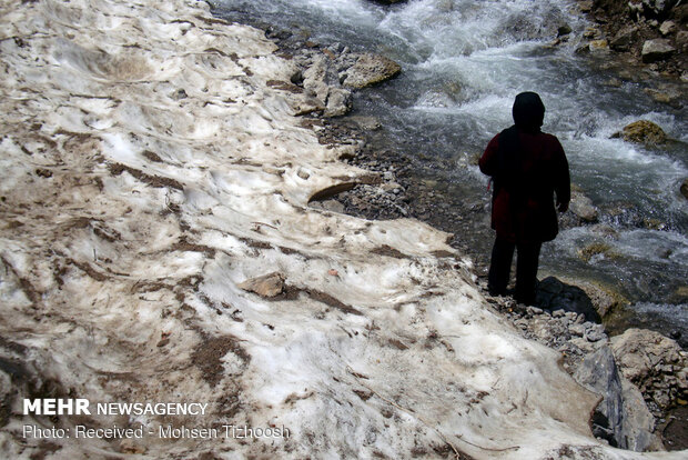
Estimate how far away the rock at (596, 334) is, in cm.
569.1
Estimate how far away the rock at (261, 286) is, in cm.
468.4
